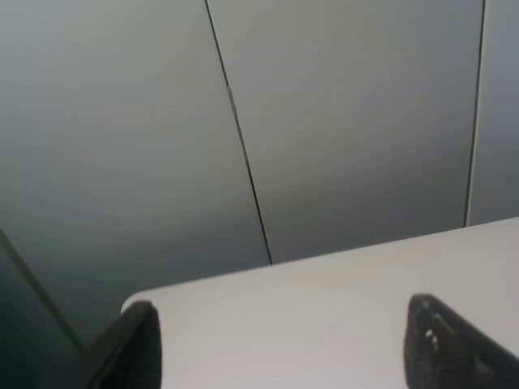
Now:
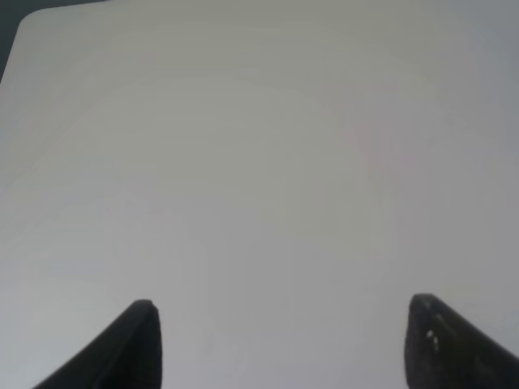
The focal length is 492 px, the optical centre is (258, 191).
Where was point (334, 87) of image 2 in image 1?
[388, 362]
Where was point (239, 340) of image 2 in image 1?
out of view
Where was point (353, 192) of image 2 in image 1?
out of view
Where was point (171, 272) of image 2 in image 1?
out of view
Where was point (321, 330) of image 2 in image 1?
out of view
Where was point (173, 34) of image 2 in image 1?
[247, 312]
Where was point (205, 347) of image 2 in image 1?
out of view
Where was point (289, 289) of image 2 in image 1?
out of view
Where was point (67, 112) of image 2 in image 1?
out of view
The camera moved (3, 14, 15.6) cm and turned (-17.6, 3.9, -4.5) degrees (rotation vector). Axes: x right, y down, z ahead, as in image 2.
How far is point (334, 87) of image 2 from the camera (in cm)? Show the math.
Match in image 1: (388, 362)
Lens distortion: small
Without the rotation = (388, 362) rotated by (17.6, -3.9, 4.5) degrees = (339, 211)
Disparity in y = 211 - 87 = 124 px
Pixels from centre = 211 - 191 = 20 px
Depth = (focal length * move down - pixels from centre * move ahead) / disparity = (492 * 14 - 20 * 15.6) / 124 = (6888 - 312) / 124 = 6576 / 124 = 53.0 cm
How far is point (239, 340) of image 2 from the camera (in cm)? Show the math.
Match in image 1: out of view, so can't triangulate
Depth: about 38.8 cm
